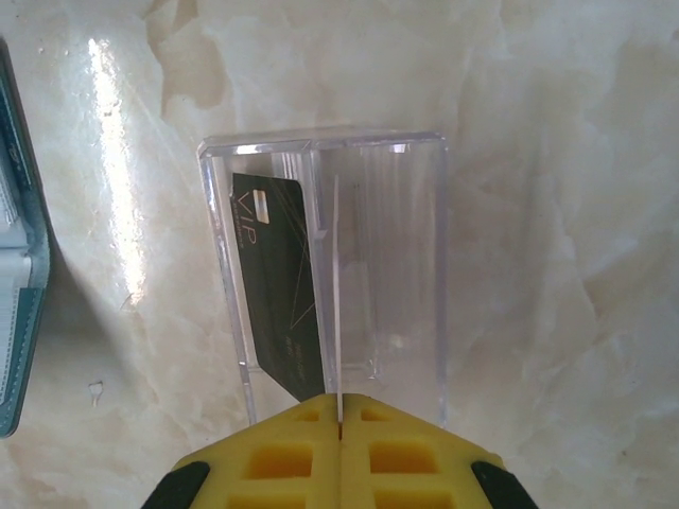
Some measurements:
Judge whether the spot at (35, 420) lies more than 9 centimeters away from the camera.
Yes

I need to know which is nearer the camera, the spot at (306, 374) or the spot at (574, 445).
The spot at (306, 374) is nearer.

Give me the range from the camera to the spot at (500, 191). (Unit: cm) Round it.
About 16 centimeters.

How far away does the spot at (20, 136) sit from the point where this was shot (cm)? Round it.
Close to 16 centimeters.

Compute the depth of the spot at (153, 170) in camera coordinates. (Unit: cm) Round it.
It's roughly 17 centimeters from the lens.

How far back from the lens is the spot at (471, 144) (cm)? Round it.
Estimated at 16 centimeters.

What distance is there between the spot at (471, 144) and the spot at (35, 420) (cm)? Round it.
Around 25 centimeters.

